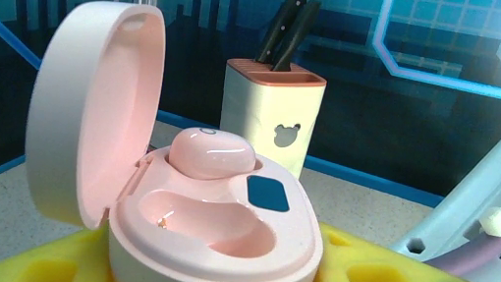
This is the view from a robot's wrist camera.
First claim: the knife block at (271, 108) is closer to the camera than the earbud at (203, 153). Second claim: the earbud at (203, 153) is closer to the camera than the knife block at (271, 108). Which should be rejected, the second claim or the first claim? the first claim
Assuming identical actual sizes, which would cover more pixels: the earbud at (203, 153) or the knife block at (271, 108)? the earbud
